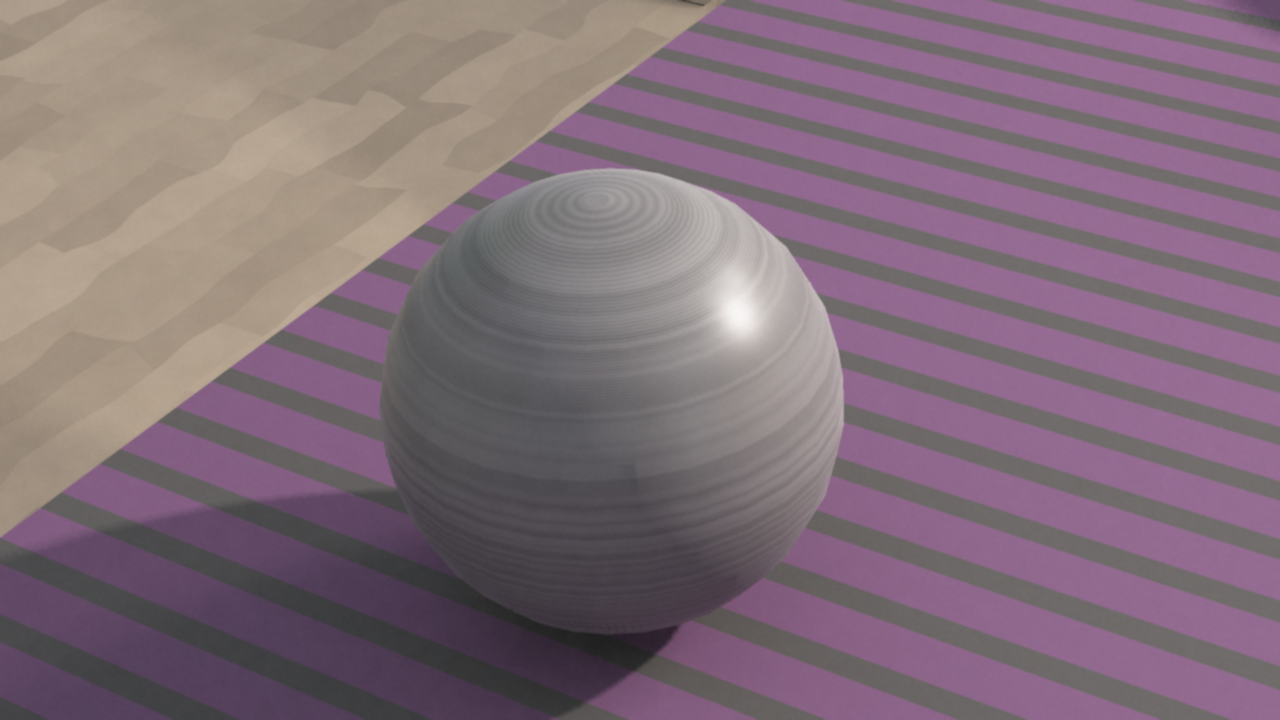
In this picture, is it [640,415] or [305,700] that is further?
[305,700]

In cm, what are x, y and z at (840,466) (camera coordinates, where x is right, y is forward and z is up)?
(3.2, 40.4, -1.7)

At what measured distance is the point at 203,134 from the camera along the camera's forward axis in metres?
1.987

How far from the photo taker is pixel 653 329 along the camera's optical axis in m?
0.332

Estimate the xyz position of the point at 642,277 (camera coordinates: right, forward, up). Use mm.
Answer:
(0, 335, 11)

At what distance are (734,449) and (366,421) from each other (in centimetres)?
10.5

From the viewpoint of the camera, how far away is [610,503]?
33.3cm

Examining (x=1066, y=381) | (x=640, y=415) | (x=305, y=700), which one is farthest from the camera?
(x=1066, y=381)

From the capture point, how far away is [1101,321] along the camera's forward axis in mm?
435

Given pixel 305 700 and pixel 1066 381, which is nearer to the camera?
pixel 305 700

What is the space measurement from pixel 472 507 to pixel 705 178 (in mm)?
159

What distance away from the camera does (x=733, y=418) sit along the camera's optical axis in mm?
334

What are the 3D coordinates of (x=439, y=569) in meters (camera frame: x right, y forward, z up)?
(-0.031, 0.387, -0.032)

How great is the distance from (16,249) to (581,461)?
1.590 meters

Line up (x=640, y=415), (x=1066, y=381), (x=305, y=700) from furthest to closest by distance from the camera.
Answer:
(x=1066, y=381) → (x=305, y=700) → (x=640, y=415)

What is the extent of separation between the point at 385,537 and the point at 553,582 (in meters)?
0.060

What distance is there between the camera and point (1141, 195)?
470 mm

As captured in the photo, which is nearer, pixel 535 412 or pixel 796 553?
pixel 535 412

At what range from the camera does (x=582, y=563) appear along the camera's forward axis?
33.8cm

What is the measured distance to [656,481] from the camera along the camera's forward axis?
332mm

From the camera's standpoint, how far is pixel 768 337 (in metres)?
0.339

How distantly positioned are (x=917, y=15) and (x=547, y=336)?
22.9 centimetres
